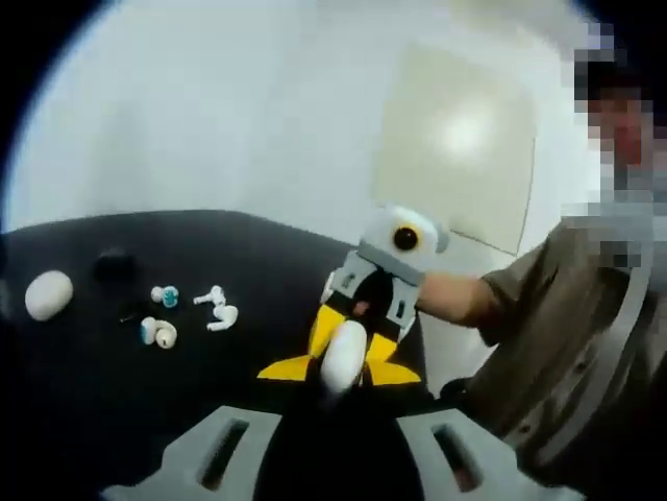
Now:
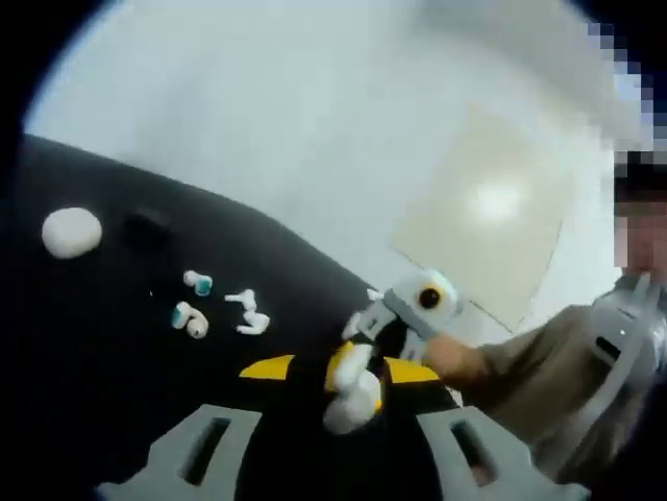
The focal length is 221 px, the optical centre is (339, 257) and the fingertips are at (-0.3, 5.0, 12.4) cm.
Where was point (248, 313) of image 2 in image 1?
[217, 309]
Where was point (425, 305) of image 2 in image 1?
[403, 247]
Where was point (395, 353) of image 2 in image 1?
[383, 307]
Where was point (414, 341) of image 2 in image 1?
[402, 290]
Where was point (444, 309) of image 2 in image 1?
[425, 246]
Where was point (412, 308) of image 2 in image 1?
[390, 254]
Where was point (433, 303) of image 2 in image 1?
[411, 243]
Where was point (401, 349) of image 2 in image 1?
[390, 301]
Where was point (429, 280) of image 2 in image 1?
[399, 219]
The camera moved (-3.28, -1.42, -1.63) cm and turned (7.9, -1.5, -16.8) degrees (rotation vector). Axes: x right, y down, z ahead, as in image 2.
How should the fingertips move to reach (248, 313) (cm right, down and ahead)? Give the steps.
Match in image 1: (217, 309)
Lens distortion: too large to triangulate
Estimated depth ≈ 17.4 cm
Right of the camera ≈ -7.8 cm
Down from the camera ≈ 4.8 cm
From the fingertips = (right, down, depth) - fingertips = (-7.8, 4.8, 17.4) - (-0.3, 5.0, 12.4) = (-7.5, -0.2, 5.0) cm
Between the fingers? no
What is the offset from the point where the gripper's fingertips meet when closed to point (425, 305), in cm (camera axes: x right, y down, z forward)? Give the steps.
Match in image 1: (403, 247)
Lens distortion: too large to triangulate
Estimated depth ≈ 21.6 cm
Right of the camera ≈ 9.0 cm
Down from the camera ≈ 5.0 cm
From the fingertips = (right, down, depth) - fingertips = (9.0, 5.0, 21.6) - (-0.3, 5.0, 12.4) = (9.3, 0.0, 9.2) cm
Between the fingers? no
